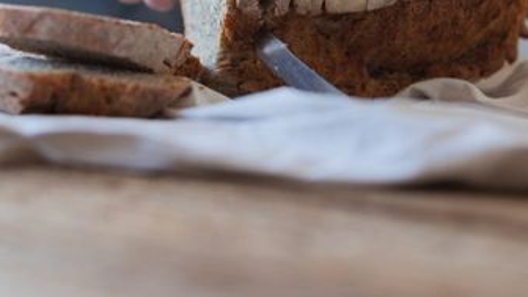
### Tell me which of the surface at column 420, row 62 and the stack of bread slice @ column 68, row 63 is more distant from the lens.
Farther: the surface at column 420, row 62

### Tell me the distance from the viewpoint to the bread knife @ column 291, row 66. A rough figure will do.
Roughly 85 centimetres.

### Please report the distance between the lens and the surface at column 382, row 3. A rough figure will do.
Maybe 92 centimetres.

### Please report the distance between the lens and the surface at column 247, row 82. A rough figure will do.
It's roughly 91 centimetres from the lens.

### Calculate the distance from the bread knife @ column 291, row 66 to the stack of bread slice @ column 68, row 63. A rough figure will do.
Close to 13 centimetres.

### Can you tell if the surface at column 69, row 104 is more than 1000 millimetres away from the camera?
Nope

